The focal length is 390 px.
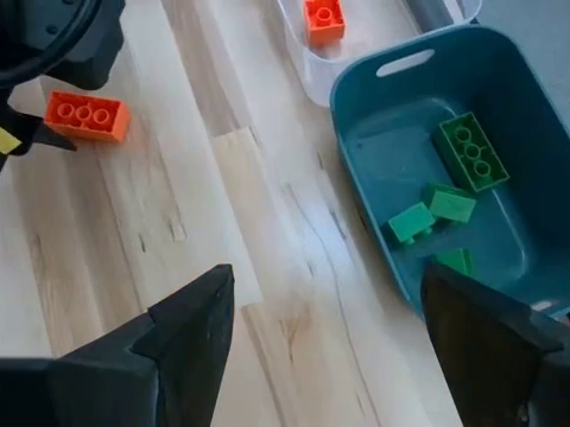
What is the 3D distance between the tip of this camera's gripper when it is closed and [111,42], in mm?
203

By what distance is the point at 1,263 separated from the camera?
1.063 feet

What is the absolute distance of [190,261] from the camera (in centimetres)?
32.3

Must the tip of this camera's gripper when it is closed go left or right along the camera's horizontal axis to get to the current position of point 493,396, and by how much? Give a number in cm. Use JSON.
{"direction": "right", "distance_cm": 2.8}

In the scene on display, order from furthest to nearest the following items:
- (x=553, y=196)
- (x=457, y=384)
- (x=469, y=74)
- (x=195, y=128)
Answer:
(x=195, y=128), (x=469, y=74), (x=553, y=196), (x=457, y=384)

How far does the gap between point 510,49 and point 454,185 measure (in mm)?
111

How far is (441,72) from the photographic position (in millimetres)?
318

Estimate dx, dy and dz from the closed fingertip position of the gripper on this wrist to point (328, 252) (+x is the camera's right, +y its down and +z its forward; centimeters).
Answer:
(2.5, 1.3, 21.5)

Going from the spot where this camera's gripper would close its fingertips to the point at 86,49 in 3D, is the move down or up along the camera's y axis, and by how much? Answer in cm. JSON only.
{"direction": "up", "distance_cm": 10.8}

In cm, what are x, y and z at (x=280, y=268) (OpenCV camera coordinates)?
(-0.3, 4.6, 32.1)

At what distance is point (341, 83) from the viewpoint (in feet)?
0.90

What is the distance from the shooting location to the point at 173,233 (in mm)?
329

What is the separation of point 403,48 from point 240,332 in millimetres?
250

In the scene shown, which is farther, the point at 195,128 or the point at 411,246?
the point at 195,128

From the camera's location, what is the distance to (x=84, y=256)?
1.066ft

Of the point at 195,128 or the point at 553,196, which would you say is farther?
the point at 195,128

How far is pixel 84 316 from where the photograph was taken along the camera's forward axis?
314mm

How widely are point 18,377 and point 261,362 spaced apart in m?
0.29

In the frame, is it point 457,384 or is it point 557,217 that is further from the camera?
point 557,217

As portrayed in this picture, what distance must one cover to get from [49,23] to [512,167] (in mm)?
332

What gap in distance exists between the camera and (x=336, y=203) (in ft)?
1.09

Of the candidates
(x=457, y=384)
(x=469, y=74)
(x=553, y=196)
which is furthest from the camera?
(x=469, y=74)

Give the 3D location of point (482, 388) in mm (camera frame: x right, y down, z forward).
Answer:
(39, 35, 75)

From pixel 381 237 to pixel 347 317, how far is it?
0.08 meters

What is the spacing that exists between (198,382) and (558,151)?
0.967 feet

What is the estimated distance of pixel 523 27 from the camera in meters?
1.35

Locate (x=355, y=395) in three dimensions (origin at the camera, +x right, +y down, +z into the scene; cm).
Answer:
(5.5, 14.3, 29.9)
